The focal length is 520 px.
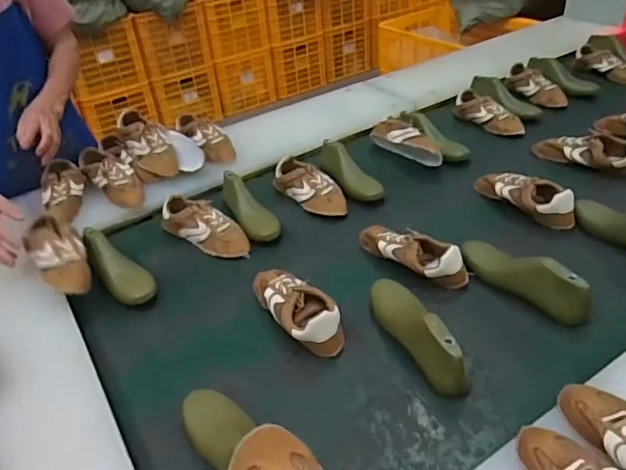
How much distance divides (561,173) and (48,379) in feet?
3.700

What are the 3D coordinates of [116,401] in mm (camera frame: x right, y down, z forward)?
(-288, 244, 759)

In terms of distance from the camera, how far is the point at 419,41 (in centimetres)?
223.4

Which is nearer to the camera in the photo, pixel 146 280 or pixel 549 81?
pixel 146 280

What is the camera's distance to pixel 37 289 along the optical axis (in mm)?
938

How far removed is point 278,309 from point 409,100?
887 millimetres

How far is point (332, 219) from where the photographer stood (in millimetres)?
1112

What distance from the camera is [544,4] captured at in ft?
6.869

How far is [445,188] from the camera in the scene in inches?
45.84

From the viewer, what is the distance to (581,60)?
5.498 feet

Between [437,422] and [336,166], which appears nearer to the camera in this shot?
[437,422]

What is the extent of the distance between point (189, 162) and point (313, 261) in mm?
427

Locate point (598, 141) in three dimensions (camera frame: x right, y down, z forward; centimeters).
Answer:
(64.2, -21.1, 117.4)

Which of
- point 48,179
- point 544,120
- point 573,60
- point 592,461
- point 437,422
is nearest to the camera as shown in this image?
point 592,461

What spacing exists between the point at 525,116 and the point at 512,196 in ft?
1.436

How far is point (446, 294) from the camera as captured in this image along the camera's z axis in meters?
0.903

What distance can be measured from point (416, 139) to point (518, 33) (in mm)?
935

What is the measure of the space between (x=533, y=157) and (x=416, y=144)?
29.3 centimetres

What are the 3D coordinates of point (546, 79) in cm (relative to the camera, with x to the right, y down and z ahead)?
(67.7, -45.2, 151.4)

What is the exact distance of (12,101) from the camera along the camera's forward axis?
1126 mm

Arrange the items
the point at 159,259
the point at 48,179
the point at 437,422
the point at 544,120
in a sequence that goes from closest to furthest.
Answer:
the point at 437,422 → the point at 159,259 → the point at 48,179 → the point at 544,120

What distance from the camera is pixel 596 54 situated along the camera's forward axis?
165.7cm

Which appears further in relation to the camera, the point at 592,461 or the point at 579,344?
the point at 579,344
